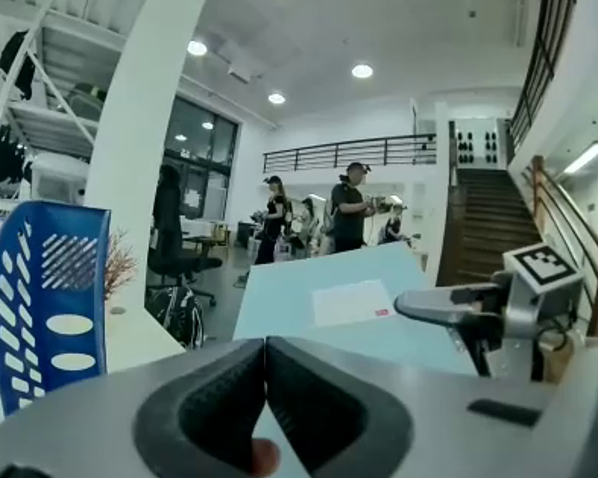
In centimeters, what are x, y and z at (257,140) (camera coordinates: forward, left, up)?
(728.8, 136.0, 337.4)

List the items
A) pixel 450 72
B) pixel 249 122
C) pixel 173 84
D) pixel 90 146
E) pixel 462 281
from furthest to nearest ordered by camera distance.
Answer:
1. pixel 249 122
2. pixel 450 72
3. pixel 462 281
4. pixel 90 146
5. pixel 173 84

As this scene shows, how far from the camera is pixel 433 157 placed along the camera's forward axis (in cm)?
526.1

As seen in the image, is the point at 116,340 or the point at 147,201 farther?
the point at 147,201

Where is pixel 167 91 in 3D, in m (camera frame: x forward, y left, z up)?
(0.752, 0.535, 0.625)

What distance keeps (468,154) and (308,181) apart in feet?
16.038

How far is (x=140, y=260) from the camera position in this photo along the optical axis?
772mm

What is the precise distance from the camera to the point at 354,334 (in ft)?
0.778

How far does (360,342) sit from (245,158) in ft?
24.753

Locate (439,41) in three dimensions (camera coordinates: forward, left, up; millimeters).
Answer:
(3924, -3434, 4396)

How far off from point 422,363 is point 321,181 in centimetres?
654.5

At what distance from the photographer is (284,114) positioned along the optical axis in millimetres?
7308

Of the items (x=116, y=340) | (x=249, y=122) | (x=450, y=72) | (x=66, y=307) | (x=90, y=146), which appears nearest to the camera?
(x=66, y=307)

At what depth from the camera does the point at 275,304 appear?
0.289 meters

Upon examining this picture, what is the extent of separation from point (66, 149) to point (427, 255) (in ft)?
9.830

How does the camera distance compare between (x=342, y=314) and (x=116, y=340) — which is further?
(x=116, y=340)

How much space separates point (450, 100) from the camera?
526.4 centimetres

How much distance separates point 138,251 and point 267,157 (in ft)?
23.844

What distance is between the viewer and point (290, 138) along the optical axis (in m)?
7.183

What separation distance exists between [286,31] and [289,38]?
0.783ft

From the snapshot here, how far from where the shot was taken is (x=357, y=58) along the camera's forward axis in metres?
4.849

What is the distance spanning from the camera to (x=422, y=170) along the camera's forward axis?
5272mm

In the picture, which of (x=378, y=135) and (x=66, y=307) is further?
(x=378, y=135)
